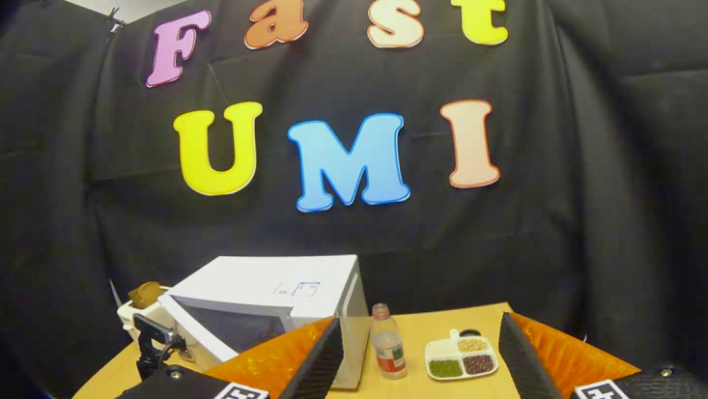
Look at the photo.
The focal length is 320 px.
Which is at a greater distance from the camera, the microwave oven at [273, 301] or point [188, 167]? point [188, 167]
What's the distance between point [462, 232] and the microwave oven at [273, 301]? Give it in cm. 59.4 cm
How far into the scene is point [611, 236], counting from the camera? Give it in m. 0.576 m
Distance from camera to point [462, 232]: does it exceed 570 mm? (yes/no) yes
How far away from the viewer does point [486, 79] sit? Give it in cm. 84.8 cm
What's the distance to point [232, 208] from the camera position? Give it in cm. 92.0 cm
